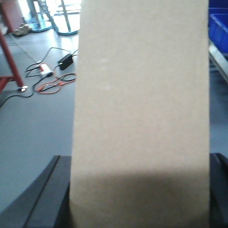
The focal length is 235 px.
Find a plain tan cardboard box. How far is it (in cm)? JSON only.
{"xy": [142, 93], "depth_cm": 8.2}
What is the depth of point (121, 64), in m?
0.083
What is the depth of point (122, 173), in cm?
7.7
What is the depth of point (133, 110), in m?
0.081
